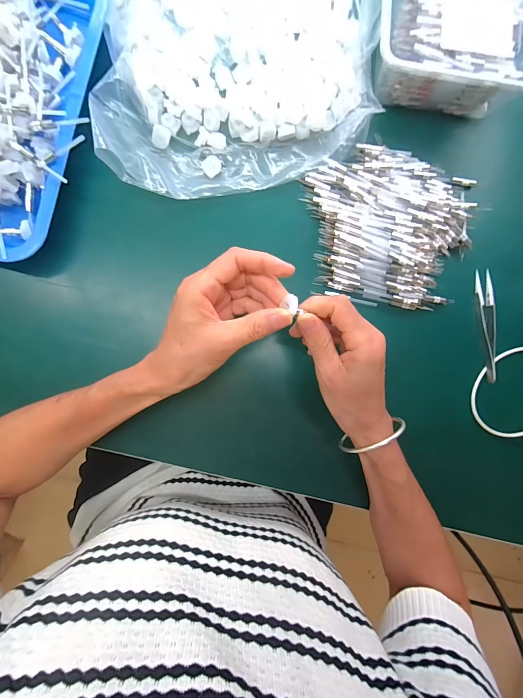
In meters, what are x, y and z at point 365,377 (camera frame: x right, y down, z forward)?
(0.082, 0.023, 0.238)

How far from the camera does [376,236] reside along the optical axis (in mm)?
325

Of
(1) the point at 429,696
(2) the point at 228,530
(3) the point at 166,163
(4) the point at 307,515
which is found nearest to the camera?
(1) the point at 429,696

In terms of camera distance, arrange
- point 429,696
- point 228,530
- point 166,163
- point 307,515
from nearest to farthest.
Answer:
point 429,696, point 228,530, point 166,163, point 307,515

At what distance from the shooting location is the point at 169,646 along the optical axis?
0.180 m

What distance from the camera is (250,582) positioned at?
230 millimetres

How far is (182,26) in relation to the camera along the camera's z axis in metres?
0.342

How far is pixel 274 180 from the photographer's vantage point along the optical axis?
0.341m

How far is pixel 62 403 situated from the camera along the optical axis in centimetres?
26.2

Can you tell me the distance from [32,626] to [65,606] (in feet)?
0.057

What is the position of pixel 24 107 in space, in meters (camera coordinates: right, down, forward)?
(-0.209, -0.212, 0.298)

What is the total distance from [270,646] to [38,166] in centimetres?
42.5

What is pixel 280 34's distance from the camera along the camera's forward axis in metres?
0.339

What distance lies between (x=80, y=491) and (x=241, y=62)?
1.884 ft

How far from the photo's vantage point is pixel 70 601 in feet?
0.656

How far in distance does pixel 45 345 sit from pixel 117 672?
274 mm

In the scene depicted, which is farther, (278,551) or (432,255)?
(432,255)

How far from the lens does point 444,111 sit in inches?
13.94

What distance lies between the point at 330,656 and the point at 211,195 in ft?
1.290

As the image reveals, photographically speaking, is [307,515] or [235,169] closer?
[235,169]

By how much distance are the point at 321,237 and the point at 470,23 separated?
233 mm

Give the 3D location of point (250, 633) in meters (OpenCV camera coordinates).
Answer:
(-0.006, 0.190, 0.199)

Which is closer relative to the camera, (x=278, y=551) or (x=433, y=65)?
(x=278, y=551)
